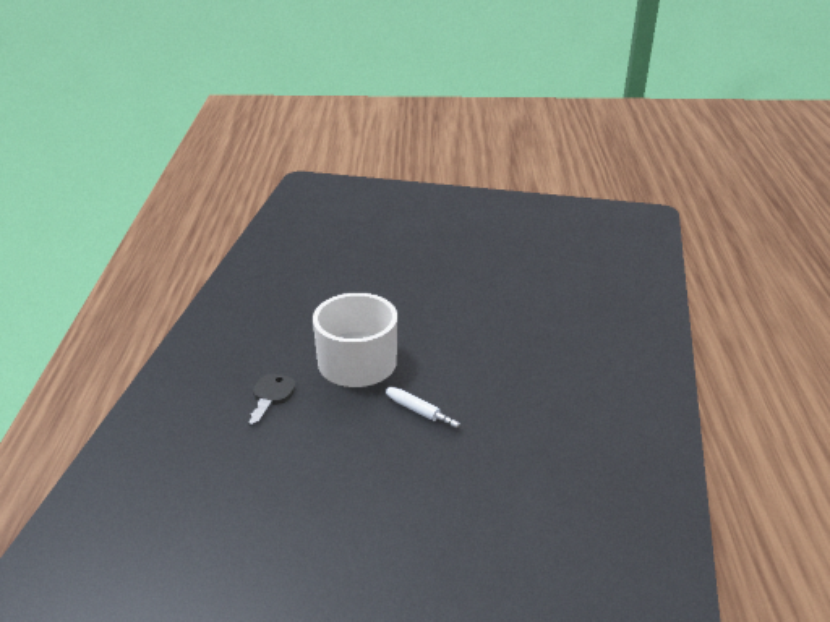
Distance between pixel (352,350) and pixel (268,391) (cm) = 5.1 centimeters
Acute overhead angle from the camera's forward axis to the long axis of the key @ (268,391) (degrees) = 17 degrees
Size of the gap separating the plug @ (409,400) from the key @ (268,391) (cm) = 4.9 centimeters
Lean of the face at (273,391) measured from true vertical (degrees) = 89 degrees
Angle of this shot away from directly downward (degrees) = 55 degrees
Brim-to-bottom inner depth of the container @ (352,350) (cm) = 2.5 centimeters
